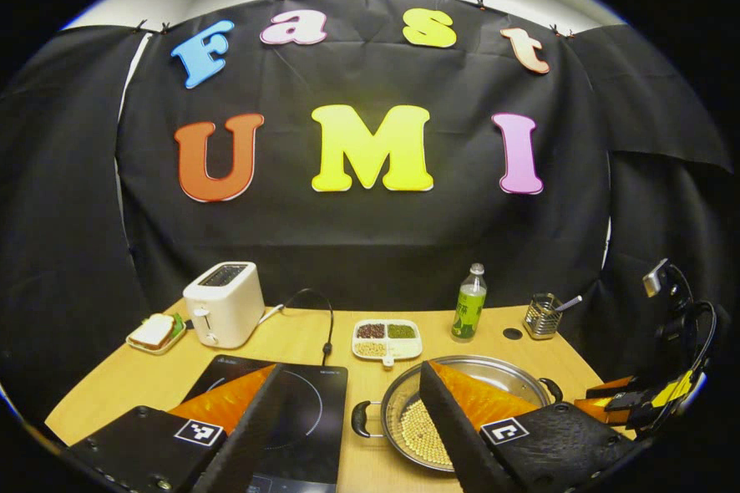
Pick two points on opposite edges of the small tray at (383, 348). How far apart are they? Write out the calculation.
True span ~ 14.7 cm
Edge pixels: (352, 343), (421, 343)
Span in pixels = 421 - 352 = 69 px
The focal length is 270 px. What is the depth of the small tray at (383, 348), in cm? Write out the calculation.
Depth = focal length * true span / span in pixels = 270 * 14.7 / 69 = 57.5 cm
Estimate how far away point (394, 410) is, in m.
0.308
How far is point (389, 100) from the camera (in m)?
0.625
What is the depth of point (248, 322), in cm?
56.5
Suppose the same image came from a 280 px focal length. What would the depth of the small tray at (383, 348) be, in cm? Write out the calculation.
Depth = focal length * true span / span in pixels = 280 * 14.7 / 69 = 59.7 cm
